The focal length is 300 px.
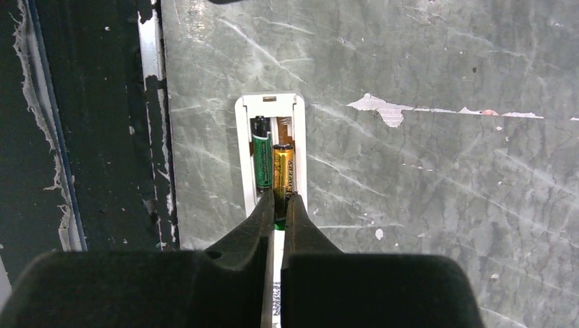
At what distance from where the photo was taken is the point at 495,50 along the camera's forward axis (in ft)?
0.523

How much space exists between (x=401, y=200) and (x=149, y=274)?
179mm

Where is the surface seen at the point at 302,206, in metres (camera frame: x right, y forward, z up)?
(0.003, 0.121, -0.018)

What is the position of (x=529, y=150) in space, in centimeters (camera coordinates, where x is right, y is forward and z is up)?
(14.3, 17.9, 0.7)

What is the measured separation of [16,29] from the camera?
5.84 inches

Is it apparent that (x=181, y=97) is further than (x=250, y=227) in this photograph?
Yes

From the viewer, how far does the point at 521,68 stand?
6.40 inches

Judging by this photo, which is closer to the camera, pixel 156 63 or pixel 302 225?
pixel 302 225

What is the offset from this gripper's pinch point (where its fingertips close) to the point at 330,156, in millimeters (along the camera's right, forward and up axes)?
(27, 30, 23)

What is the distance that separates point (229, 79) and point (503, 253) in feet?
0.709

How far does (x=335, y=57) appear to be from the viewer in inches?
6.29

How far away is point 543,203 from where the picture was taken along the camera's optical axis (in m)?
0.192

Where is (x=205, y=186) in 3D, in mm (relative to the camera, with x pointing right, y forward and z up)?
(-56, 185, -15)

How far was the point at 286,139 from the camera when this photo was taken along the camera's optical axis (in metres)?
0.158

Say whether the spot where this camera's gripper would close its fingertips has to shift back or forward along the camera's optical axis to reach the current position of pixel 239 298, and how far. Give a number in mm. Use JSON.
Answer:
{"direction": "back", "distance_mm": 98}

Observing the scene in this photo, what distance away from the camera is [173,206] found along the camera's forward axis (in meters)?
0.189

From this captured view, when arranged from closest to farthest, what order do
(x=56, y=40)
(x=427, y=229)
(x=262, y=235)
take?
(x=262, y=235) → (x=56, y=40) → (x=427, y=229)

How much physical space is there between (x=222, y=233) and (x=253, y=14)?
0.134 metres

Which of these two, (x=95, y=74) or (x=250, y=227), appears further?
(x=95, y=74)

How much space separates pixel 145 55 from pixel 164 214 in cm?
9.6

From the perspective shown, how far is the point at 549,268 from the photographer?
0.210 meters

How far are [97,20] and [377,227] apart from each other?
0.655 ft

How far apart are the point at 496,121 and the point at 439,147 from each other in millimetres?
35

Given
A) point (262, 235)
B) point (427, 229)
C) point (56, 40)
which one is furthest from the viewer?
point (427, 229)

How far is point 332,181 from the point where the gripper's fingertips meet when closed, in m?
0.046

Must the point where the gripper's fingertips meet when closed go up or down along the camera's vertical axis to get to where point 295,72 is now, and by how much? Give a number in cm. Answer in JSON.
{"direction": "up", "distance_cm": 6.8}

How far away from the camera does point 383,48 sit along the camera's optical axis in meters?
0.158
